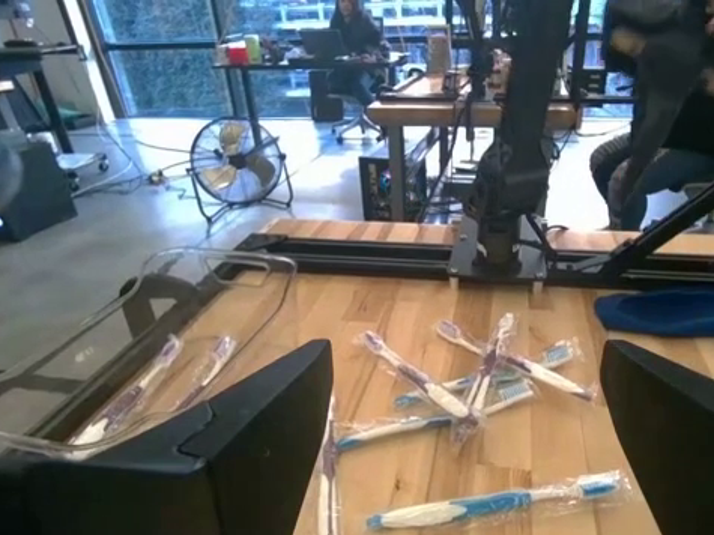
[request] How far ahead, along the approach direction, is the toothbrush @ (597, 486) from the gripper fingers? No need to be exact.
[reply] About 7 inches.
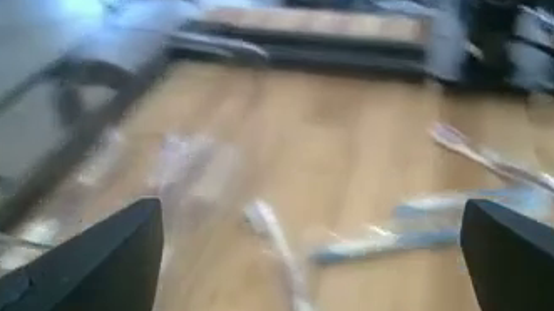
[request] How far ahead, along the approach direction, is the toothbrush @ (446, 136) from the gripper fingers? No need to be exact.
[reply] About 15 inches.
